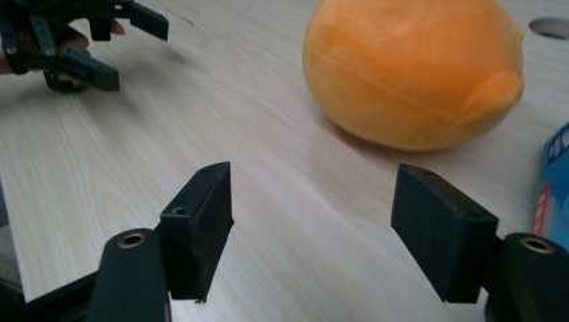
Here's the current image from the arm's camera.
Q: From this vantage point, how far off is the spot at pixel [491, 239]?
(A) 66 mm
(B) 99 mm
A: A
Q: What's the camera's distance to the spot at pixel [141, 24]?
(A) 531 mm
(B) 179 mm
(C) 308 mm
A: C
Q: Is the spot at pixel [289, 277] more than 70 mm from where the picture was taken?
(A) Yes
(B) No
A: A
Q: Determine whether the spot at pixel [405, 302] or the spot at pixel [211, 83] is closer to the camera.
(A) the spot at pixel [211, 83]
(B) the spot at pixel [405, 302]
A: B
Q: Now determine: the spot at pixel [428, 28] or the spot at pixel [94, 216], which is farther from the camera?
(A) the spot at pixel [428, 28]
(B) the spot at pixel [94, 216]
A: B
